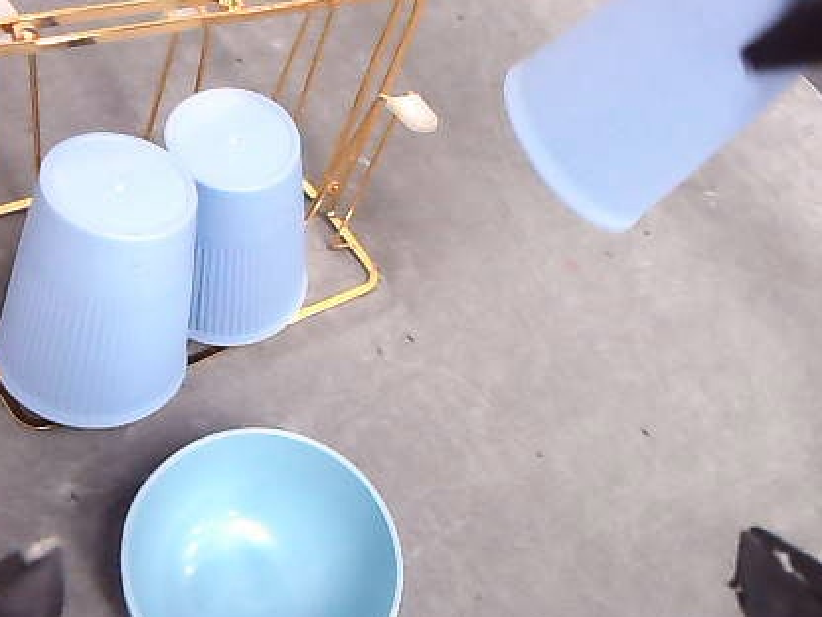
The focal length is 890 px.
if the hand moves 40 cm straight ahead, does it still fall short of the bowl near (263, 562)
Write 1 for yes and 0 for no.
0

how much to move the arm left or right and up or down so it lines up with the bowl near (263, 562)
6.6 cm left, 17.3 cm down

